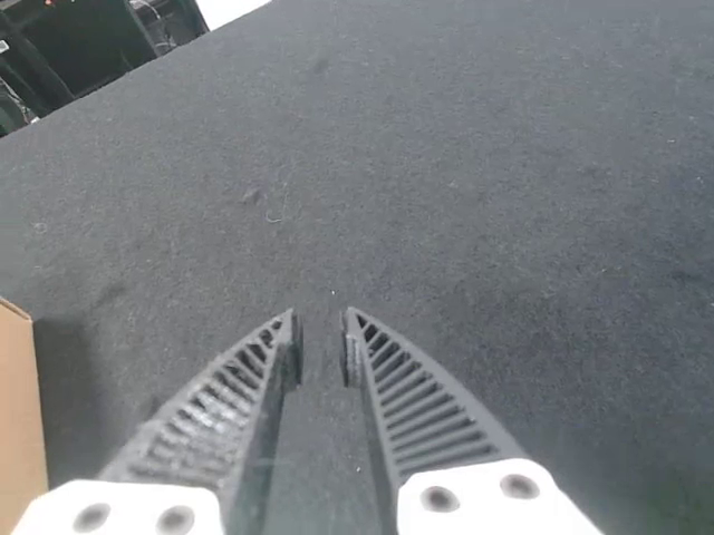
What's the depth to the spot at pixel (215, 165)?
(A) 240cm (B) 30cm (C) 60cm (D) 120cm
(B) 30cm
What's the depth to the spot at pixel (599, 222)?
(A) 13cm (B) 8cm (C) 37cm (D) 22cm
(D) 22cm
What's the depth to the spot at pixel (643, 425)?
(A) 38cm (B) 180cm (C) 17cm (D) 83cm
(C) 17cm
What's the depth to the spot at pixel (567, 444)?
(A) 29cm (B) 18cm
(B) 18cm
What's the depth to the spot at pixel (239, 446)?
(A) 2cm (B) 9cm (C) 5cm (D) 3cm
(B) 9cm
